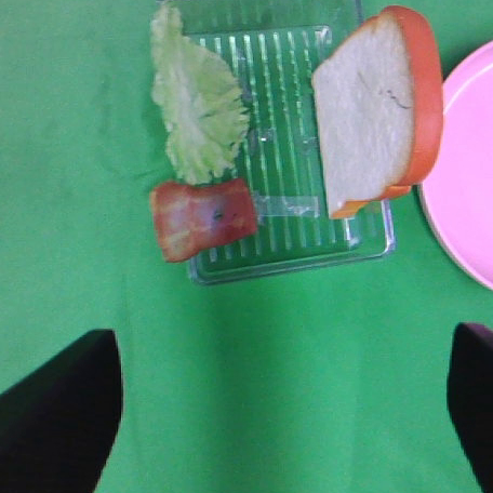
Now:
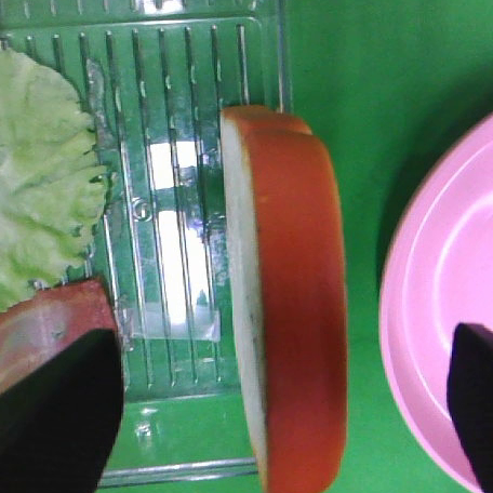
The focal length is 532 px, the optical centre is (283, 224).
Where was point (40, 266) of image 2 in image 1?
[214, 163]
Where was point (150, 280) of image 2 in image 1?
[272, 180]
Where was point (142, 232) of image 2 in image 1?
[267, 150]
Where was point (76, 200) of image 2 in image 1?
[231, 127]
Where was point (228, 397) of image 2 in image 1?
[324, 259]
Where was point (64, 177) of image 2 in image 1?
[225, 112]
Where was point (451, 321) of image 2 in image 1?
[456, 198]
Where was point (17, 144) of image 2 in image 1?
[201, 91]
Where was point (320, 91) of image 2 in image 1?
hidden
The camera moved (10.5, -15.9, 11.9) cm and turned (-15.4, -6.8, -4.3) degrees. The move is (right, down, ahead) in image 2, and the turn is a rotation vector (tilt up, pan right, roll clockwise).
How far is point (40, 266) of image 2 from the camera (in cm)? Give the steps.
Match in image 1: (214, 163)
Lens distortion: small
With the camera's turn undone = (214, 163) rotated by (15.4, 6.8, 4.3) degrees = (286, 8)
Disparity in y = 8 - 266 = -258 px
Pixels from centre = 8 - 224 = -216 px
Depth = (focal length * move down - pixels from centre * move ahead) / disparity = (532 * (-15.9) - (-216) * 11.9) / (-258) = (-8458.8 - (-2570.4)) / (-258) = -5888.4 / (-258) = 22.8 cm
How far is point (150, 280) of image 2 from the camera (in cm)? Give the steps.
Match in image 1: (272, 180)
Lens distortion: small
With the camera's turn undone = (272, 180) rotated by (15.4, 6.8, 4.3) degrees = (346, 30)
Disparity in y = 30 - 280 = -250 px
Pixels from centre = 30 - 224 = -194 px
Depth = (focal length * move down - pixels from centre * move ahead) / disparity = (532 * (-15.9) - (-194) * 11.9) / (-250) = (-8458.8 - (-2308.6)) / (-250) = -6150.2 / (-250) = 24.6 cm
